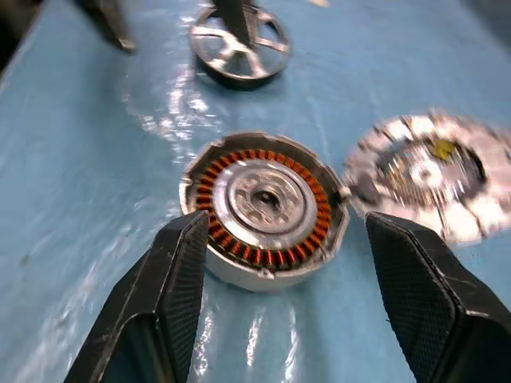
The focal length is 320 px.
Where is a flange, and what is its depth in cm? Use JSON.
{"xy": [224, 61], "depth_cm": 26.7}
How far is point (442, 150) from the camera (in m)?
0.182
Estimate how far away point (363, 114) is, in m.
0.283
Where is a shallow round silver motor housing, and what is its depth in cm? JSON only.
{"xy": [268, 195], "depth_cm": 17.6}
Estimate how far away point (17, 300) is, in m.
0.147
